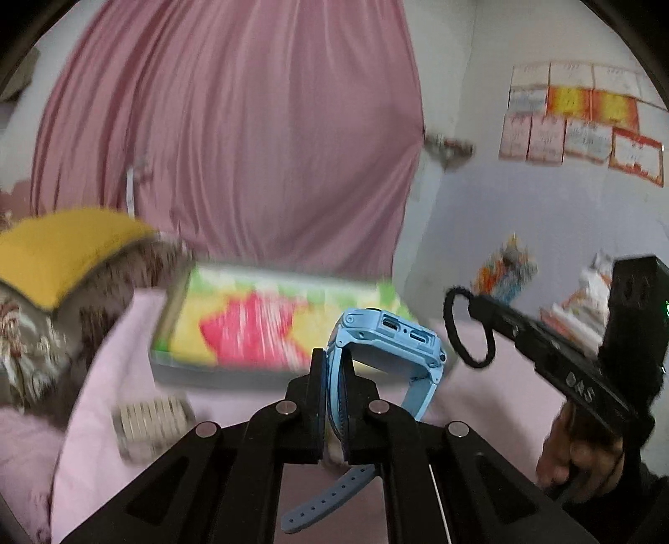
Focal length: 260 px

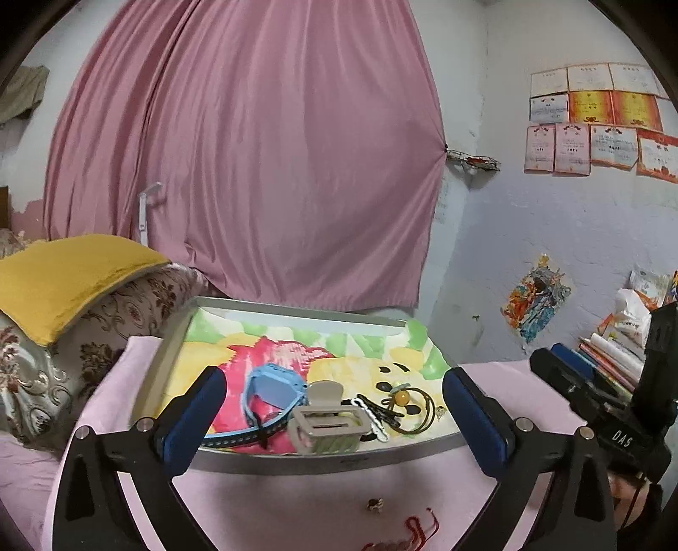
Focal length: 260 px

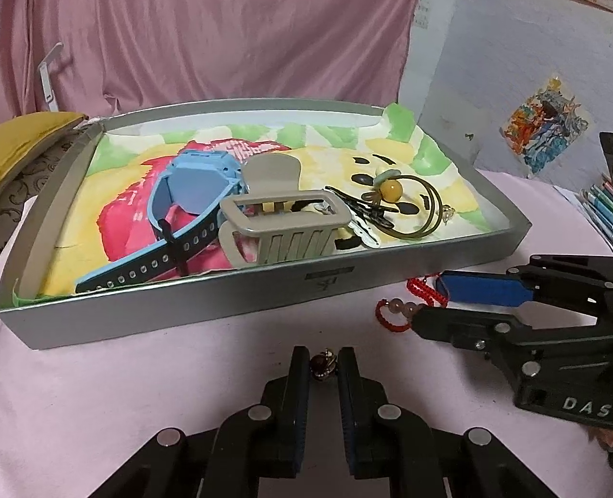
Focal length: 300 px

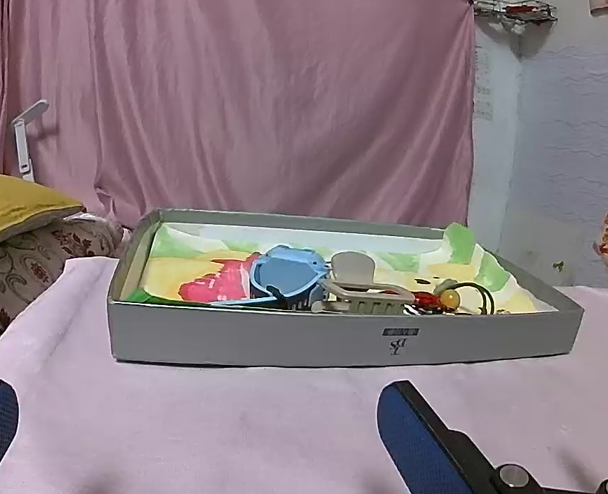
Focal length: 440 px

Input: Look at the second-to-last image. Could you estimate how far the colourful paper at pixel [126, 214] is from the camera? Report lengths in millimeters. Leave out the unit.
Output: 177
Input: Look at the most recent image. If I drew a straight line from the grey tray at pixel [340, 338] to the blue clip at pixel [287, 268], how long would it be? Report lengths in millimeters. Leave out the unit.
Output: 79
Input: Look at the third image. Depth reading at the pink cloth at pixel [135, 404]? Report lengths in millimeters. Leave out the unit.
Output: 98
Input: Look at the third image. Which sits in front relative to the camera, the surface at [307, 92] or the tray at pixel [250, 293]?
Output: tray at pixel [250, 293]
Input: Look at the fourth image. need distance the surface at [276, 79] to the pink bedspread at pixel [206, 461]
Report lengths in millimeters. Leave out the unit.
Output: 1274
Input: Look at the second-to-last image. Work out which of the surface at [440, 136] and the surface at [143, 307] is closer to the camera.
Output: surface at [143, 307]
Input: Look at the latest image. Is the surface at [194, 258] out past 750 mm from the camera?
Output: No.
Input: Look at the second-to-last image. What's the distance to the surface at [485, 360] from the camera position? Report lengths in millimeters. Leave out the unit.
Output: 136
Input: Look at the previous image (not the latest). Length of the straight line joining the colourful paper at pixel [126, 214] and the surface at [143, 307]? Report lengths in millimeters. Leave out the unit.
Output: 103
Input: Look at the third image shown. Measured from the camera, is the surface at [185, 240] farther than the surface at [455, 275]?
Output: No.
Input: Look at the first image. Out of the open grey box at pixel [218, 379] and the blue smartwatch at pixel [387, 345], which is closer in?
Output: blue smartwatch
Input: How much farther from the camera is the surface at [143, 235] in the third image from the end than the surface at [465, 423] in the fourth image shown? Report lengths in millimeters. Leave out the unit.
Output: 812
